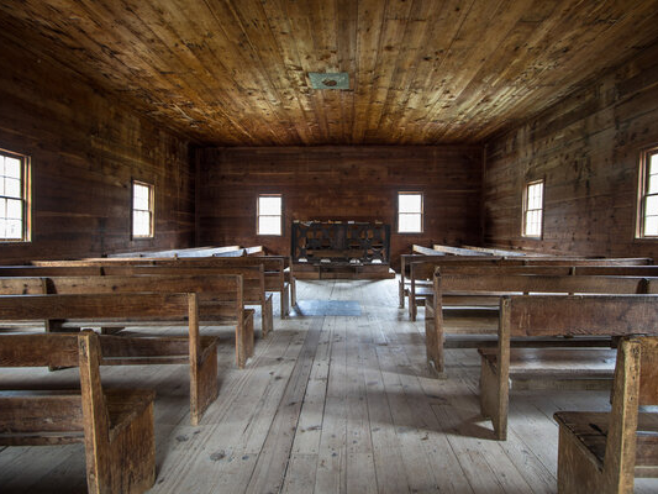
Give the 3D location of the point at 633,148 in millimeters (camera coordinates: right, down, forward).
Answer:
(3921, -1261, 4383)

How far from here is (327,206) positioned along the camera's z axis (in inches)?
379

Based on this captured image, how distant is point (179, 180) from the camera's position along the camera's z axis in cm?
882

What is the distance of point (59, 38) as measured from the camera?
4368mm

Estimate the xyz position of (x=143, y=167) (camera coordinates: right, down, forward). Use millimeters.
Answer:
(-3681, -1589, 7214)

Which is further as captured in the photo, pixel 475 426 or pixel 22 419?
pixel 475 426

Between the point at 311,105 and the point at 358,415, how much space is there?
5.82m

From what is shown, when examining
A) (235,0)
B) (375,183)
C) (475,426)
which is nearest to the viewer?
(475,426)

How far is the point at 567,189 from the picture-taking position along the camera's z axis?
227 inches

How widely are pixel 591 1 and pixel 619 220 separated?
9.05ft

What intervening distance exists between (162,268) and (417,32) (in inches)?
147

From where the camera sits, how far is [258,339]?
3493 millimetres

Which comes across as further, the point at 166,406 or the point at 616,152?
the point at 616,152

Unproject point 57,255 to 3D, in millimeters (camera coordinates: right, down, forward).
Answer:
(-3743, 110, 5047)

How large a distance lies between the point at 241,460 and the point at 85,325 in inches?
84.3

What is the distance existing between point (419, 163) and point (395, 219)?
1621 mm

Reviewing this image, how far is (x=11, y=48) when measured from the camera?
431 cm

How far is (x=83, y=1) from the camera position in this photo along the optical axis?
3.62m

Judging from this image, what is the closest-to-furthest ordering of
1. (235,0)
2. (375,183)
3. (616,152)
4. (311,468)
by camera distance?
(311,468), (235,0), (616,152), (375,183)

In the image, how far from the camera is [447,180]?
9421mm

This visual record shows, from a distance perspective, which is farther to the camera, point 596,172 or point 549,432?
point 596,172

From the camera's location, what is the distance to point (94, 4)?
3.66 metres

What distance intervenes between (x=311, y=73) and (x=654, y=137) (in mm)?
4474
